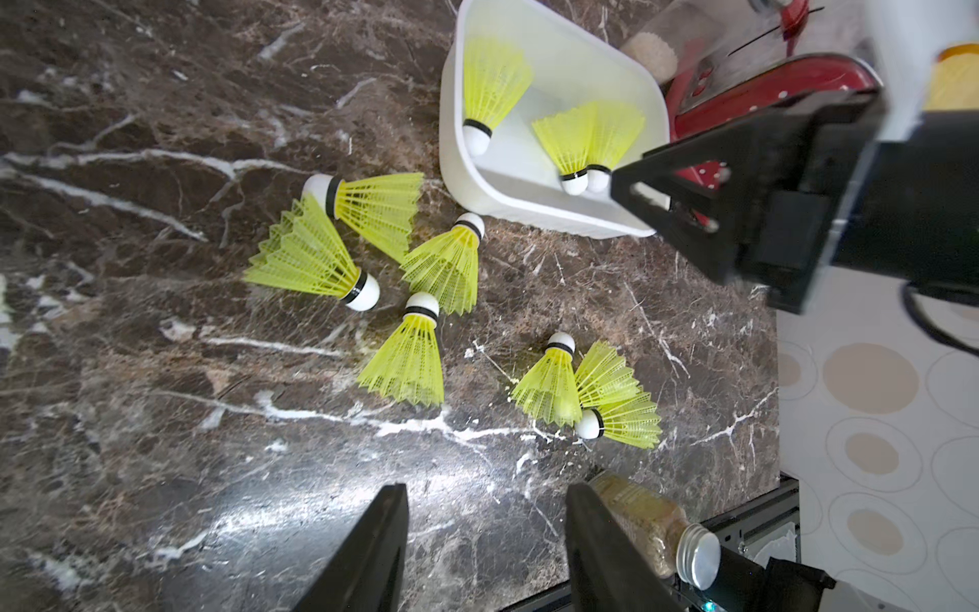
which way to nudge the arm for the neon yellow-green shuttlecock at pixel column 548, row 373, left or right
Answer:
right
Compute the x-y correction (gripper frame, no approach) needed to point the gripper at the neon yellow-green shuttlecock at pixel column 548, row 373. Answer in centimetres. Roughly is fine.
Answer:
right 6 and down 10
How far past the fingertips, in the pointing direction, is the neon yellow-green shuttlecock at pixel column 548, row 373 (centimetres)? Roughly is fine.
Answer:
18
